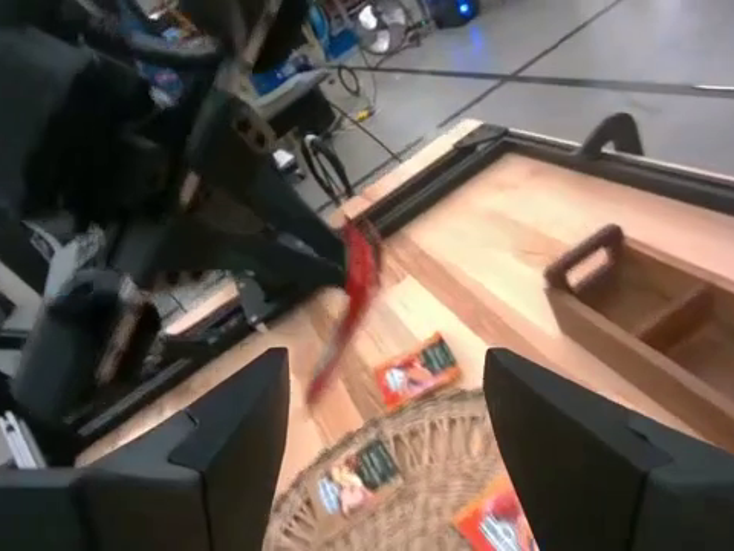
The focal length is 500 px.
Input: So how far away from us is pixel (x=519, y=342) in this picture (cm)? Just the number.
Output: 43.9
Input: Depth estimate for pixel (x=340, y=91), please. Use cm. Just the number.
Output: 436.8
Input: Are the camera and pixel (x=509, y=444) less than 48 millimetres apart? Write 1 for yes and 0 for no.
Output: 0
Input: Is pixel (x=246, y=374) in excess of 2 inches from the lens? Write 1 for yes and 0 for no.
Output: 1
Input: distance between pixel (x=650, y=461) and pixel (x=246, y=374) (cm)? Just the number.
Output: 6.3
